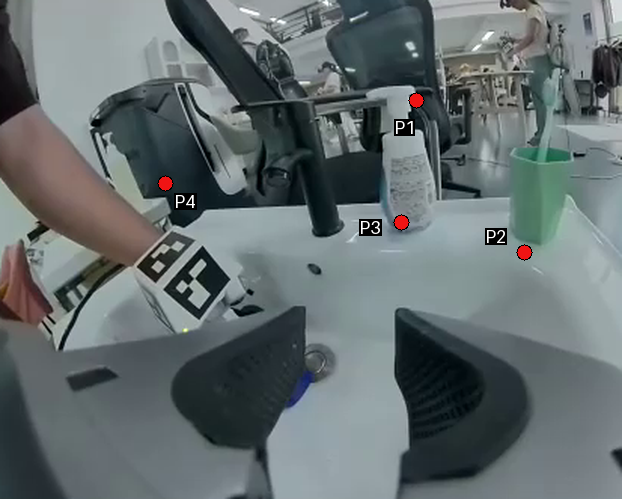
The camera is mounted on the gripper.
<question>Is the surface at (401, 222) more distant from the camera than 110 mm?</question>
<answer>yes</answer>
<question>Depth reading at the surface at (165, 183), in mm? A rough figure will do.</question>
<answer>1125</answer>
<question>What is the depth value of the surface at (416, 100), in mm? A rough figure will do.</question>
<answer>365</answer>
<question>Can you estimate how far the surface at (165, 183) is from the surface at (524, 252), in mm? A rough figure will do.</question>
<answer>1429</answer>
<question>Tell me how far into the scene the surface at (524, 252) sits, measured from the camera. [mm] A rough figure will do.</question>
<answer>173</answer>
